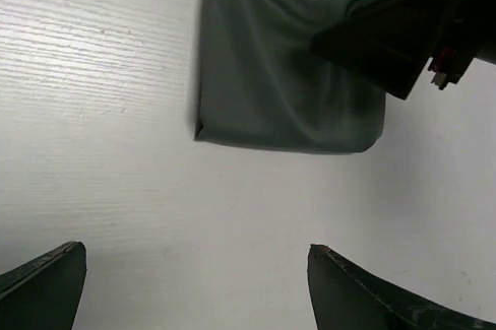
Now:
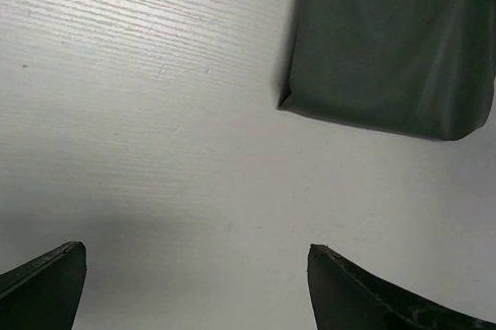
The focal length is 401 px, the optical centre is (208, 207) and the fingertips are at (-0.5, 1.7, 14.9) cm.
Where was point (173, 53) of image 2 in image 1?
[89, 98]
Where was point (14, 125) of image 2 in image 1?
out of view
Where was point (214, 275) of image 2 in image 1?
[160, 299]
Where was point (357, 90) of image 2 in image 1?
[264, 117]
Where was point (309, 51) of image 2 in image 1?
[215, 86]
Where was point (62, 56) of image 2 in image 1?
out of view
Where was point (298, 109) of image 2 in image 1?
[213, 139]
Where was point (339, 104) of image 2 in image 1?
[250, 130]
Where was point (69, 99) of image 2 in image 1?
out of view
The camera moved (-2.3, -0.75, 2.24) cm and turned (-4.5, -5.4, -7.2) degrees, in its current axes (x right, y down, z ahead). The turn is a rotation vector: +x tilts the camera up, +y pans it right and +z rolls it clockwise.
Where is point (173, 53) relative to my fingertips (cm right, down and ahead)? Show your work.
Same point in image 1: (89, 98)
Lens distortion: small
Without the rotation = (89, 98) rotated by (4.5, 5.4, 7.2) degrees = (143, 54)
Shift in x = 143 − 173 = -30 px
Pixels from centre = 143 − 208 = -65 px
Depth = (focal length × move right − pixels from centre × move ahead) ÷ shift = (401 × (-2.3) − (-65) × 2.24) ÷ (-30) = (-922.3 − (-145.6)) ÷ (-30) = -776.7 ÷ (-30) = 25.9 cm
Right of the camera ≈ -2.3 cm
Down from the camera ≈ -10.1 cm
Offset = (right, down, depth) − fingertips = (-2.3, -10.1, 25.9) − (-0.5, 1.7, 14.9) = (-1.8, -11.8, 11.0) cm
Between the fingers? no
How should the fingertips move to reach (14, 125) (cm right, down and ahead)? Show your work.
Same point in image 1: out of view, so can't triangulate
Depth by eye ≈ 23.6 cm
Right of the camera = (x − centre x) × depth ÷ focal length = (14 − 208) × 23.6 ÷ 401 = -11.4 cm
Down from the camera = (y − centre y) × depth ÷ focal length = (125 − 207) × 23.6 ÷ 401 = -4.8 cm
Offset = (right, down, depth) − fingertips = (-11.4, -4.8, 23.6) − (-0.5, 1.7, 14.9) = (-10.9, -6.5, 8.7) cm
Between the fingers? no
